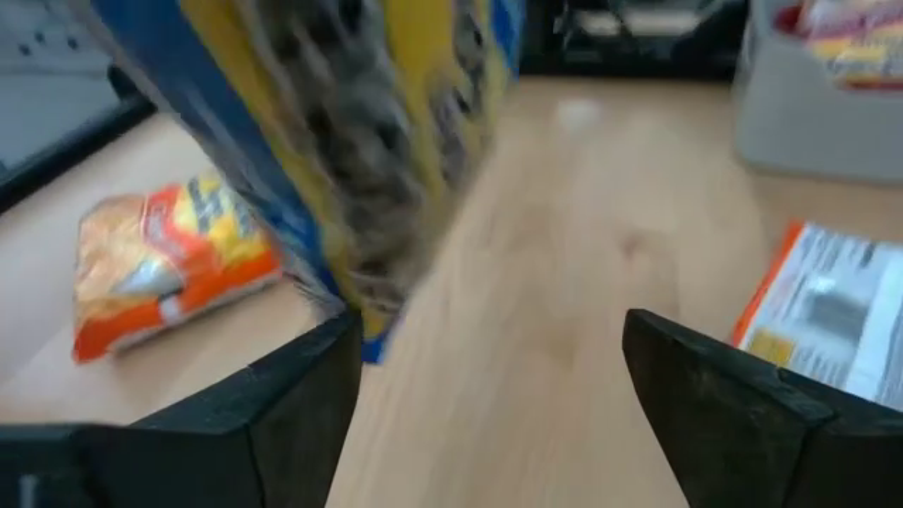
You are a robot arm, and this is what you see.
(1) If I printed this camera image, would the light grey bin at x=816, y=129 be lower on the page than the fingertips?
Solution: no
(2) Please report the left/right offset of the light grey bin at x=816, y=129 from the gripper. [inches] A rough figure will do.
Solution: right by 8 inches
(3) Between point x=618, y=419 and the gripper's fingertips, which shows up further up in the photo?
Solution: the gripper's fingertips
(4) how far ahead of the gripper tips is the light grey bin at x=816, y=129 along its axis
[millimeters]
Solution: 180 millimeters
